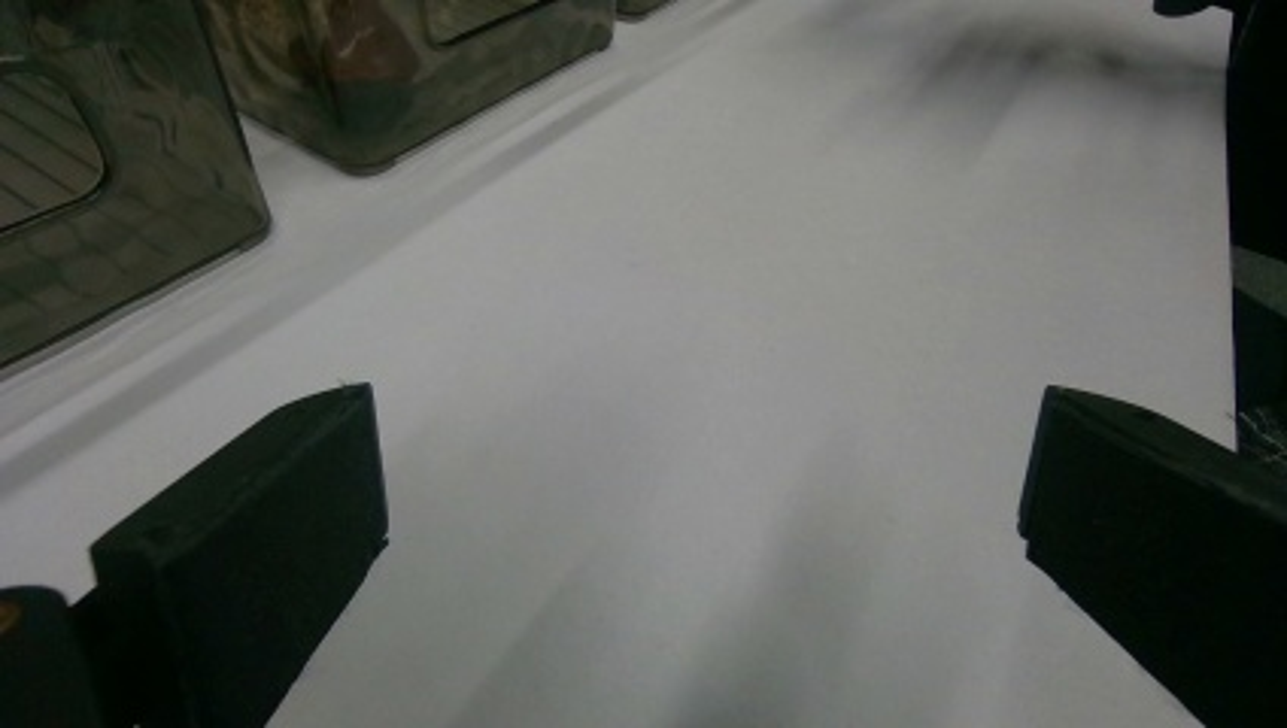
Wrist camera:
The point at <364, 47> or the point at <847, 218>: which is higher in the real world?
point at <364, 47>
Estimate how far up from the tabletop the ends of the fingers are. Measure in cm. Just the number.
4.7
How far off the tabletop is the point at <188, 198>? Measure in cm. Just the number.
2.3
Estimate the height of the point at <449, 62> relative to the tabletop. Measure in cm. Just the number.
2.7
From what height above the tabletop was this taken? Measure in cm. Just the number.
13.6
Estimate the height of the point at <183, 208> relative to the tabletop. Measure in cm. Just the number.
2.1
